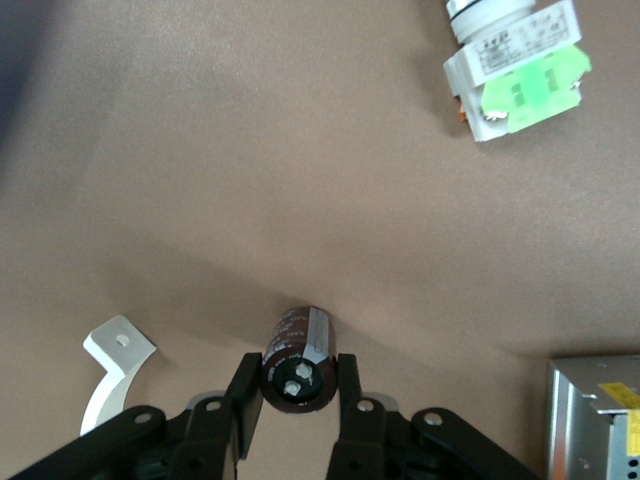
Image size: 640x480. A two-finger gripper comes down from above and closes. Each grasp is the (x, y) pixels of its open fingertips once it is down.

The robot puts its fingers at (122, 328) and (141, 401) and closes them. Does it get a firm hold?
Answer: No

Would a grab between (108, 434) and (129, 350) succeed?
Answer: No

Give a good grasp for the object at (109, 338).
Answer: [[85, 375], [164, 355]]

